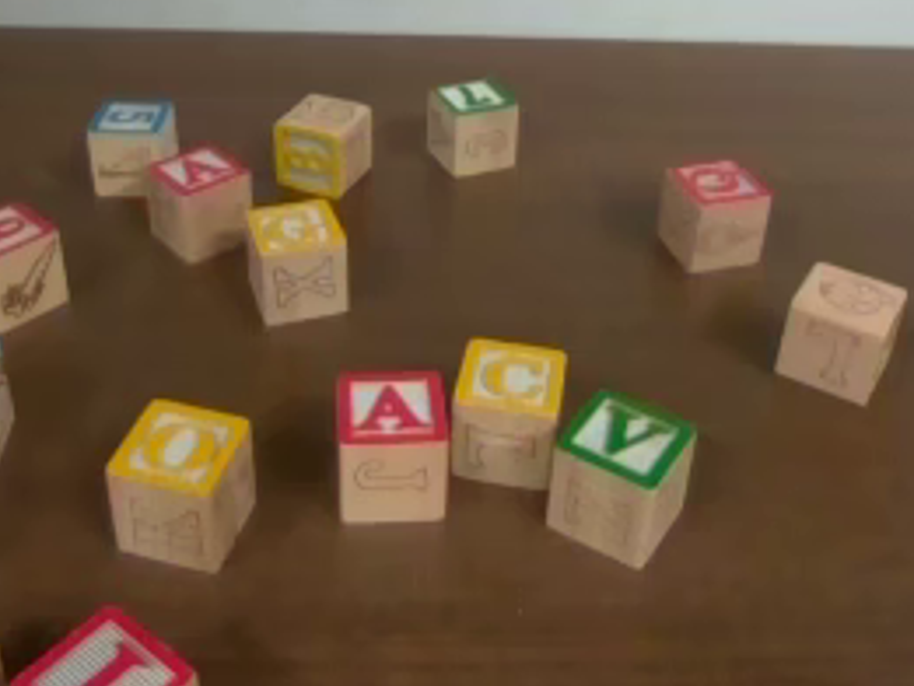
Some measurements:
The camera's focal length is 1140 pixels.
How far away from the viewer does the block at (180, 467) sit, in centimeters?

29.9

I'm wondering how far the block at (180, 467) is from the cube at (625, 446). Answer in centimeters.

11.9

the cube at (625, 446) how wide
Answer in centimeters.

3.6

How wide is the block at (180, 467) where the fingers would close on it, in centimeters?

4.2

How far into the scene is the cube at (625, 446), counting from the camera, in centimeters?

30.7

